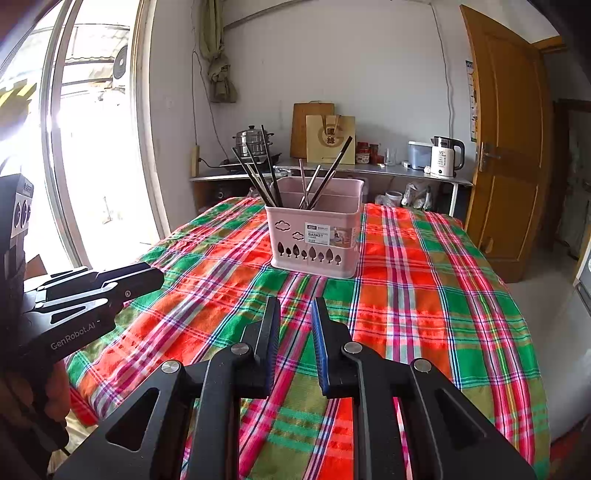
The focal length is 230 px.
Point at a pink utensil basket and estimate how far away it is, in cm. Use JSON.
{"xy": [318, 240], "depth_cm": 34.9}
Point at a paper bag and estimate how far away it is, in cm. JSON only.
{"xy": [327, 132], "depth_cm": 128.8}
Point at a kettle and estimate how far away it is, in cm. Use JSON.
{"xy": [444, 165], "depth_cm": 100.3}
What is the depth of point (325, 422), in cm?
16.3
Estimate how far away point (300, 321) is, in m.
0.282
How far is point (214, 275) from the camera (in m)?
0.377
